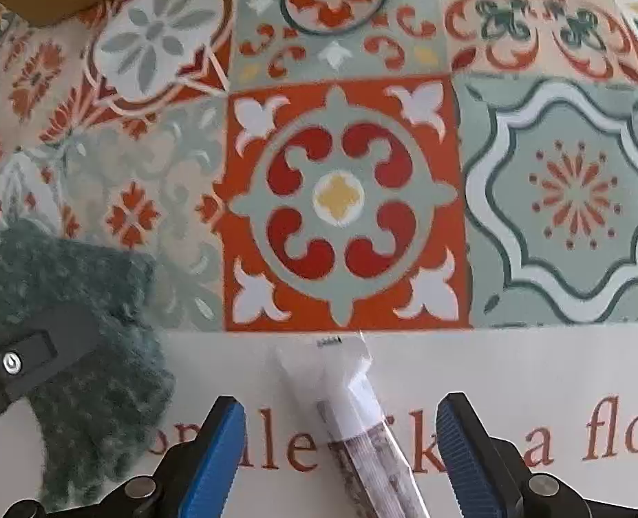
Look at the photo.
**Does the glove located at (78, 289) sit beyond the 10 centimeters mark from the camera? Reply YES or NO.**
YES

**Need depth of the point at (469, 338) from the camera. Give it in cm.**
14.3

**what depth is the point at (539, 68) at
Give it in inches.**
5.7

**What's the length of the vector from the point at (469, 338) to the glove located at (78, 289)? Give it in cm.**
14.9

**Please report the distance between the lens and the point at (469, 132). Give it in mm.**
149

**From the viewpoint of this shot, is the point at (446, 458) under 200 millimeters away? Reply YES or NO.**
YES

